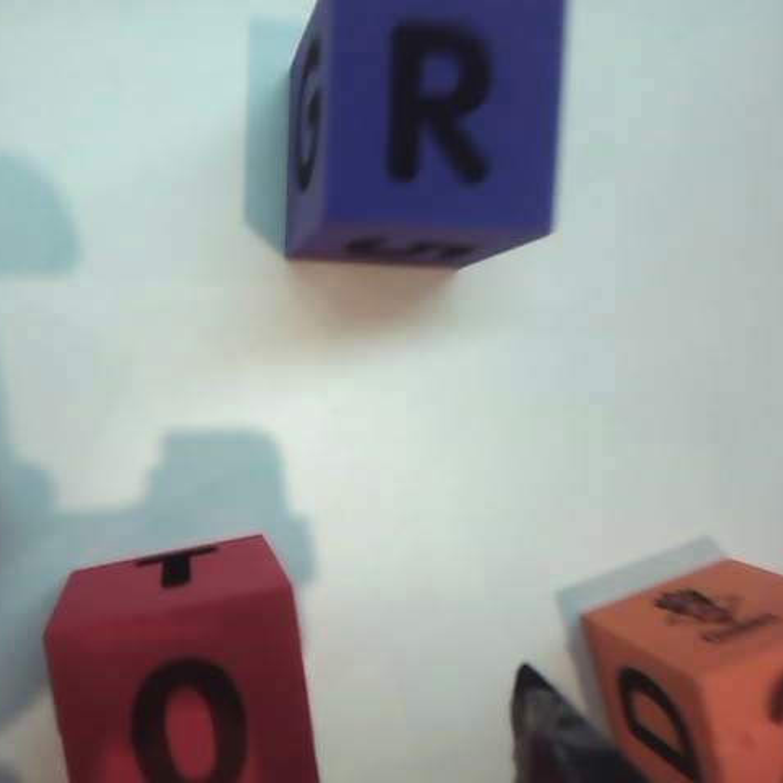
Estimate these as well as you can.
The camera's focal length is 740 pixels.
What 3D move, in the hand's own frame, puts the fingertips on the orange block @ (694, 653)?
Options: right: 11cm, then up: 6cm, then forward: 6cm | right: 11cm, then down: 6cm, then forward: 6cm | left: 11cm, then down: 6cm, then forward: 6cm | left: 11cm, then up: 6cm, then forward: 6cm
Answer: right: 11cm, then down: 6cm, then forward: 6cm
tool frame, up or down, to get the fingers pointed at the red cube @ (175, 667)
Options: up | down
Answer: down
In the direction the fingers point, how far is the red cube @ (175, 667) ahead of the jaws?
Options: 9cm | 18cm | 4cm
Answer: 4cm
